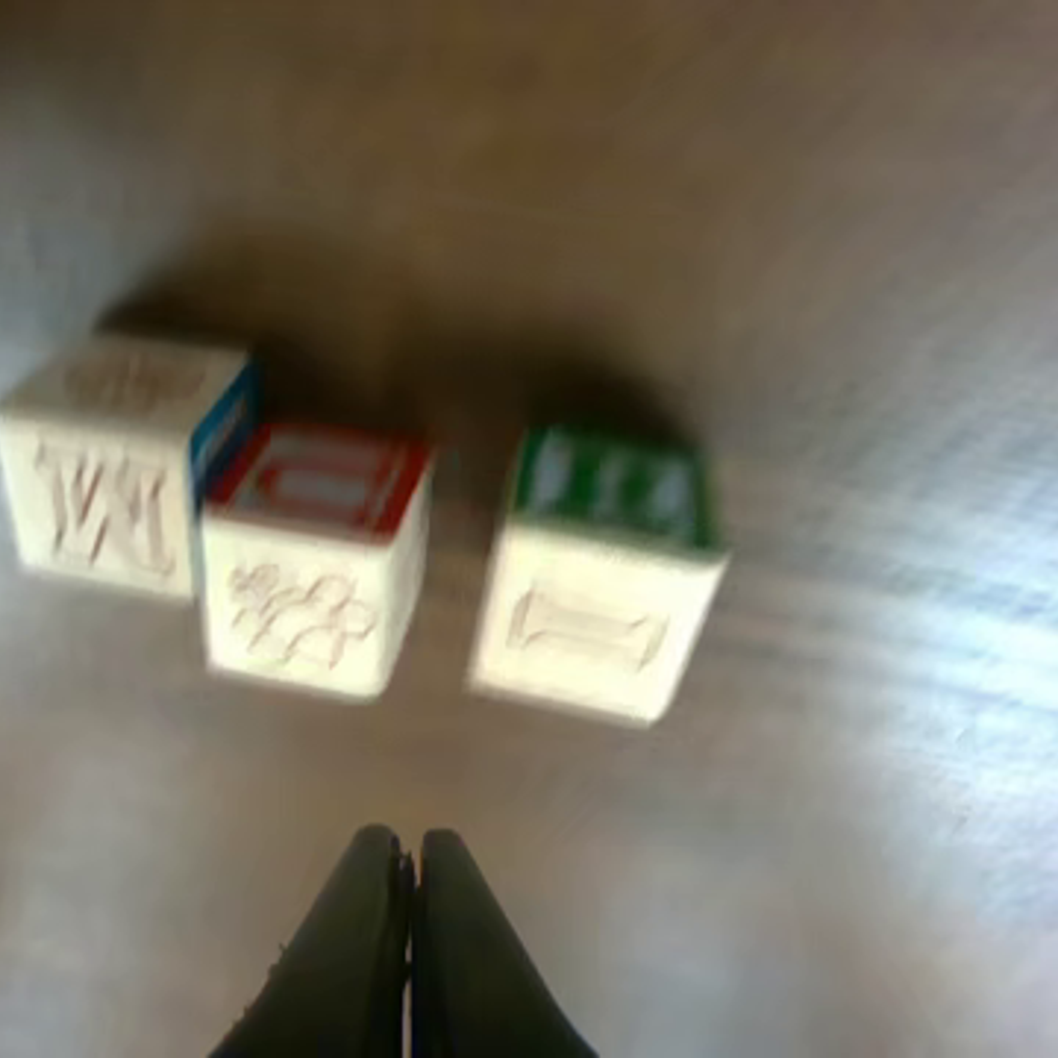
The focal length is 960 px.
1. The cube located at x=609, y=545: how wide? Answer in a sentence.
The cube located at x=609, y=545 has a width of 3.0 cm.
2. What's the span of the cube located at x=609, y=545 along its longest direction? Answer in a sentence.
The longest side of the cube located at x=609, y=545 is approximately 4.1 cm.
